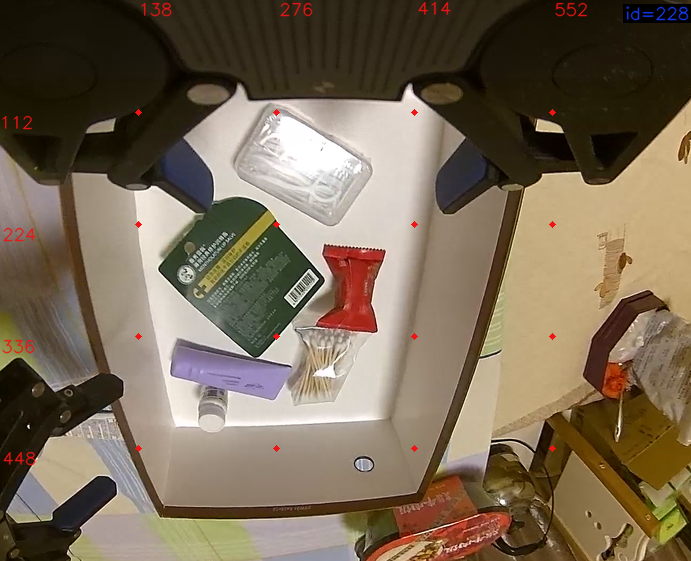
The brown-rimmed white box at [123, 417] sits 22.9 centimetres from the camera.
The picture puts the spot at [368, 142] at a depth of 28.8 centimetres.
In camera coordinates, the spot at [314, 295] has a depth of 33.8 centimetres.
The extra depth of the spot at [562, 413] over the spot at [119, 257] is 75.7 centimetres.
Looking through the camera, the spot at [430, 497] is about 45.8 centimetres away.
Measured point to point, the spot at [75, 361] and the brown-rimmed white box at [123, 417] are 14.6 centimetres apart.
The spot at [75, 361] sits 31.9 centimetres from the camera.
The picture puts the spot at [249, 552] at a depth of 51.0 centimetres.
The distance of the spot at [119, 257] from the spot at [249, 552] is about 52.4 centimetres.
